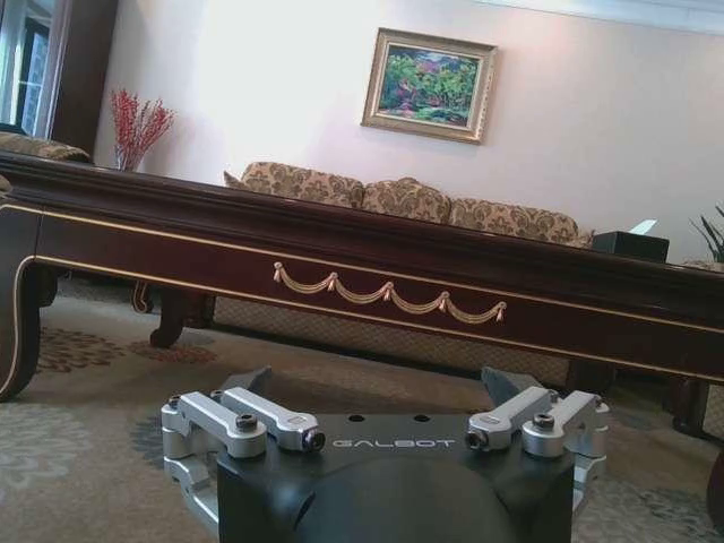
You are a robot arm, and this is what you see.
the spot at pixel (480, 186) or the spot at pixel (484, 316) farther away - the spot at pixel (480, 186)
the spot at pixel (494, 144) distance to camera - 2.91m
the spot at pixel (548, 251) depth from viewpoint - 0.81m
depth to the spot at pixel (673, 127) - 2.85m
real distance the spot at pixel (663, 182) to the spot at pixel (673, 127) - 0.37m
